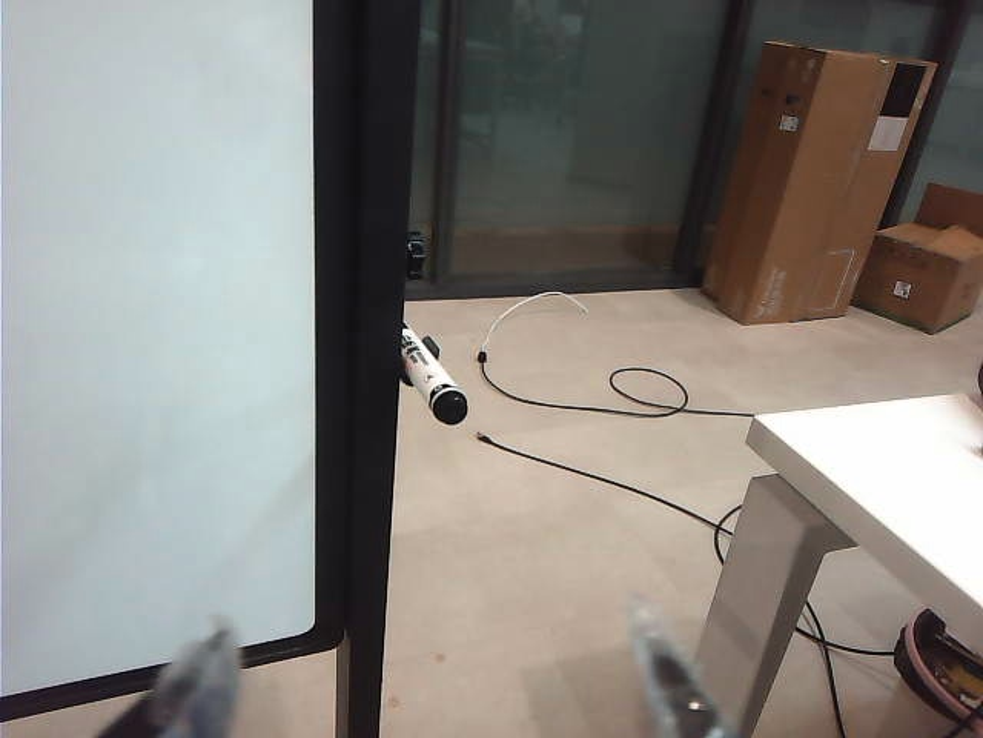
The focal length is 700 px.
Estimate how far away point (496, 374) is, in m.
2.181
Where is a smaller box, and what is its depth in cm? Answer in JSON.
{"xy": [922, 275], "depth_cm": 319.9}
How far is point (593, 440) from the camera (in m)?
1.899
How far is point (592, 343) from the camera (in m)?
2.510
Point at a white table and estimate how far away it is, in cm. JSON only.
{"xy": [883, 485], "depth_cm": 43.9}
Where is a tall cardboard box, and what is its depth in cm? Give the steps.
Position in the image: (814, 176)
Edge pixels: (781, 321), (851, 52)
Size in the image = √((851 - 781)² + (321 - 52)²) = 278 px
True size ≈ 104.3 cm
Depth = focal length × true size / size in the image = 700 × 104.3 / 278 = 262.6 cm
